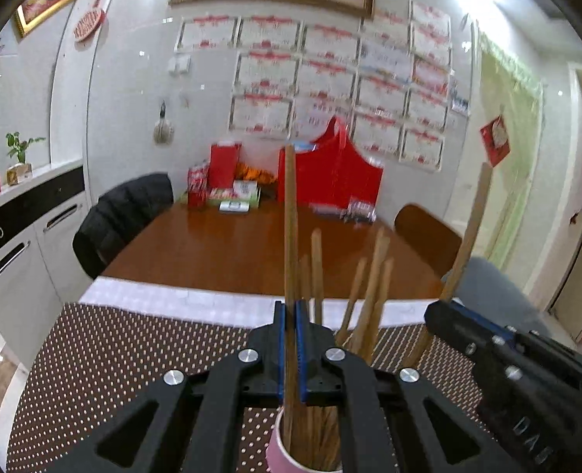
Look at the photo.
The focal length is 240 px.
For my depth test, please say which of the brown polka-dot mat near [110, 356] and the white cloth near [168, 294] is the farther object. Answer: the white cloth
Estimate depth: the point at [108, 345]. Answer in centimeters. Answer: ~24.7 centimeters
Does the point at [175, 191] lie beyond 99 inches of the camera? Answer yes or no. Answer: no
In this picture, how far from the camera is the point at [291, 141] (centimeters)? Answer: ~99.9 centimeters
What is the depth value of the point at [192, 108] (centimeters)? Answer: ~88.7 centimeters
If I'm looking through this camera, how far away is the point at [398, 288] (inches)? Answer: ~19.5 inches
